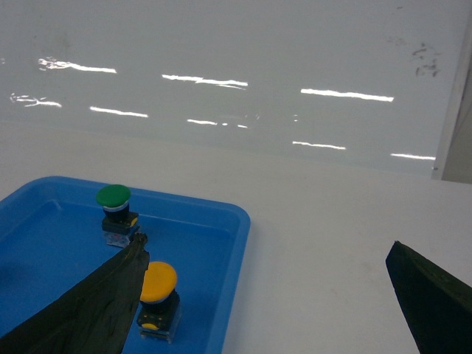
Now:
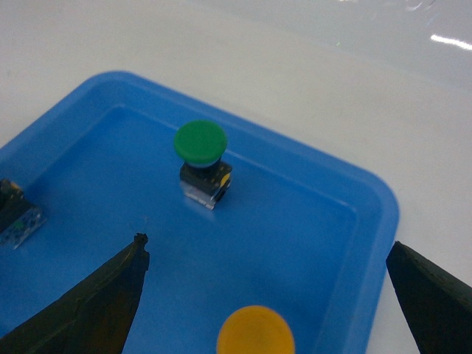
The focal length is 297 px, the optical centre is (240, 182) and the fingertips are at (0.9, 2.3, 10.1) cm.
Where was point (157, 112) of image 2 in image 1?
[82, 199]
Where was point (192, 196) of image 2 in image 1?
[113, 243]
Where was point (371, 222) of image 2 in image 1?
[235, 232]
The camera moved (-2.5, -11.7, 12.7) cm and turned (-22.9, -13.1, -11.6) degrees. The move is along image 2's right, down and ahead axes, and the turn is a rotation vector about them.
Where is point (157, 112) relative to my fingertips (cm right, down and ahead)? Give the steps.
Same point in image 1: (82, 199)
Lens distortion: small
Corrected for the turn = (82, 199) rotated by (22.9, 13.1, 11.6) degrees = (165, 54)
Disparity in y = 54 - 112 = -58 px
Pixels from centre = 54 - 182 = -128 px
Depth = (focal length * move down - pixels from centre * move ahead) / disparity = (297 * (-11.7) - (-128) * 12.7) / (-58) = (-3474.9 - (-1625.6)) / (-58) = -1849.3 / (-58) = 31.9 cm
Right of the camera = (x - centre x) * depth / focal length = (157 - 240) * 31.9 / 297 = -8.9 cm
Down from the camera = (y - centre y) * depth / focal length = (112 - 182) * 31.9 / 297 = -7.5 cm
From the fingertips = (right, down, depth) - fingertips = (-8.9, -7.5, 31.9) - (0.9, 2.3, 10.1) = (-9.8, -9.8, 21.8) cm
Between the fingers? no
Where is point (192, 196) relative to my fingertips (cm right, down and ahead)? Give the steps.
Same point in image 1: (113, 243)
Lens distortion: small
Corrected for the turn = (113, 243) rotated by (22.9, 13.1, 11.6) degrees = (189, 104)
Disparity in y = 104 - 196 = -92 px
Pixels from centre = 104 - 182 = -78 px
Depth = (focal length * move down - pixels from centre * move ahead) / disparity = (297 * (-11.7) - (-78) * 12.7) / (-92) = (-3474.9 - (-990.6)) / (-92) = -2484.3 / (-92) = 27.0 cm
Right of the camera = (x - centre x) * depth / focal length = (192 - 240) * 27.0 / 297 = -4.4 cm
Down from the camera = (y - centre y) * depth / focal length = (196 - 182) * 27.0 / 297 = 1.3 cm
From the fingertips = (right, down, depth) - fingertips = (-4.4, 1.3, 27.0) - (0.9, 2.3, 10.1) = (-5.3, -1.0, 16.9) cm
Between the fingers? no
